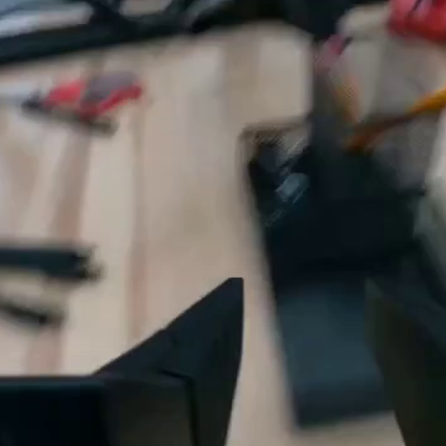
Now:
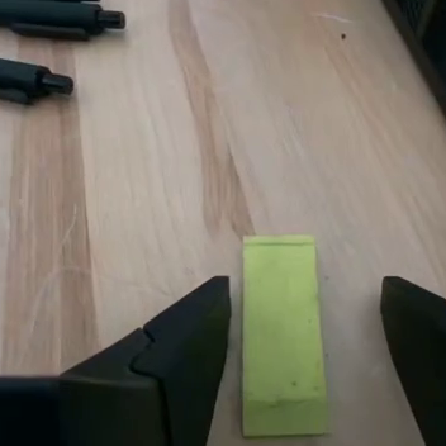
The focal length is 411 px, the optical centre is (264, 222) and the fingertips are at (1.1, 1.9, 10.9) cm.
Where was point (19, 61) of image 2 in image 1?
[42, 300]
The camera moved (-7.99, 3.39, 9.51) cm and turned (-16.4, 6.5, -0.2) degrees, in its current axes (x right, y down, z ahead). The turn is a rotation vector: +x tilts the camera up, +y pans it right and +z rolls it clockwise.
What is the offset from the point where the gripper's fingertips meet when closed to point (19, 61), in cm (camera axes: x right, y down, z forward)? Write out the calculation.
Same point in image 1: (42, 300)
Lens distortion: small
With the camera's turn undone = (42, 300) rotated by (16.4, -6.5, 0.2) degrees = (-19, 182)
Disparity in y = 182 - 61 = 121 px
Pixels from centre = 182 - 222 = -40 px
Depth = (focal length * move down - pixels from centre * move ahead) / disparity = (411 * 3.39 - (-40) * 9.51) / 121 = (1393.29 - (-380.4)) / 121 = 1773.69 / 121 = 14.7 cm
Right of the camera = (x - centre x) * depth / focal length = (19 - 264) * 14.7 / 411 = -8.8 cm
Down from the camera = (y - centre y) * depth / focal length = (61 - 222) * 14.7 / 411 = -5.8 cm
From the fingertips = (right, down, depth) - fingertips = (-8.8, -5.8, 14.7) - (1.1, 1.9, 10.9) = (-9.9, -7.7, 3.8) cm
Between the fingers? no
